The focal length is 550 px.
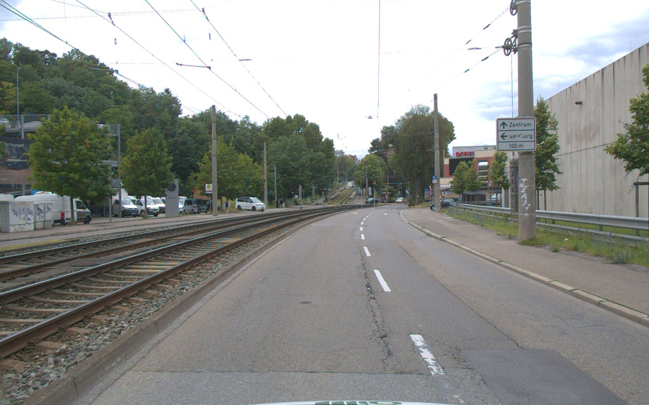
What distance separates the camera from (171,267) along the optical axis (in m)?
12.2

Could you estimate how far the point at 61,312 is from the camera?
756 centimetres

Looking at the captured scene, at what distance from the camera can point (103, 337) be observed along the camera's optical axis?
229 inches

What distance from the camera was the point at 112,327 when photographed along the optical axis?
20.7ft

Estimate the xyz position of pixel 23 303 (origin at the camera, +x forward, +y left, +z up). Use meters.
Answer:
(8.08, 4.54, -1.47)

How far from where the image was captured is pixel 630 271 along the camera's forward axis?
10803mm

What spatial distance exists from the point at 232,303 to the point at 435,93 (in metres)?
48.9

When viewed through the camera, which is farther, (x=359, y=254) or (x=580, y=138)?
(x=580, y=138)

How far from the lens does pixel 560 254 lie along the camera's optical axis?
552 inches

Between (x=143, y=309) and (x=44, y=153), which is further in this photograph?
(x=44, y=153)

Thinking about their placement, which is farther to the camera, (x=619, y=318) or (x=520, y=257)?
(x=520, y=257)

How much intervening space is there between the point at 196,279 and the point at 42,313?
285 centimetres

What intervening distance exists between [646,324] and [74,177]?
3588cm

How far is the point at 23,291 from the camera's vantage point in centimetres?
812

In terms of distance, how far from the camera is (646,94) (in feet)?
51.6

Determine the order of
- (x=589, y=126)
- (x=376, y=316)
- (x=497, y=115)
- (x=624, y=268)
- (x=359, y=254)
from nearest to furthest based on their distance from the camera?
(x=376, y=316) → (x=624, y=268) → (x=359, y=254) → (x=497, y=115) → (x=589, y=126)

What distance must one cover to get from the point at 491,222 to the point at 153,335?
24175 millimetres

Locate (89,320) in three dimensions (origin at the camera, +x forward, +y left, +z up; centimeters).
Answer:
(693, 305, -147)

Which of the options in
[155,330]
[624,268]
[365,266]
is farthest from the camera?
[365,266]

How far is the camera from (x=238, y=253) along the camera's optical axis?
48.4 feet

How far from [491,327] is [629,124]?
37.0ft

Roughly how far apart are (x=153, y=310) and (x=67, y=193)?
109ft

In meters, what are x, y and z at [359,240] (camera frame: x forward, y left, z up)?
(20.88, -1.14, -1.49)
